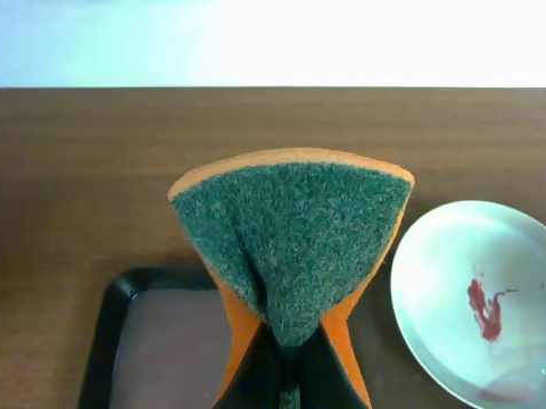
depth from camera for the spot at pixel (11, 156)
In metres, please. 0.445 m
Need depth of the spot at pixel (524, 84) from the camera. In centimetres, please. 51.3 cm
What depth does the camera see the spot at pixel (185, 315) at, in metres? 0.334 m
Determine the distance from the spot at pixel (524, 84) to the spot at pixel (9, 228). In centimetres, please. 67.8 cm
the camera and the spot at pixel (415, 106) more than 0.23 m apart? Yes
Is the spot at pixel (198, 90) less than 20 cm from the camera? No
